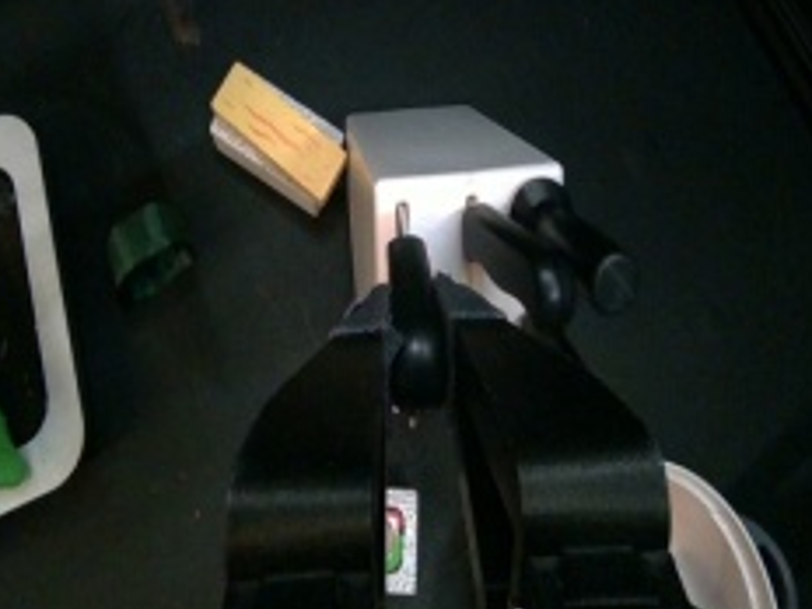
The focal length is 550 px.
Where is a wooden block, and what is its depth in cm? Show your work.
Location: (281, 134)
Endpoints: (214, 96), (335, 180)
Apparent span = √((335 − 214)² + (180 − 96)²) = 147 px
Real span ≈ 7.7 cm
Depth = focal length × real span / apparent span = 550 × 7.7 / 147 = 28.8 cm
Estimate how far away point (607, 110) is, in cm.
36.1
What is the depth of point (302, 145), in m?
0.302
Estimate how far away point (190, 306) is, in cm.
31.0
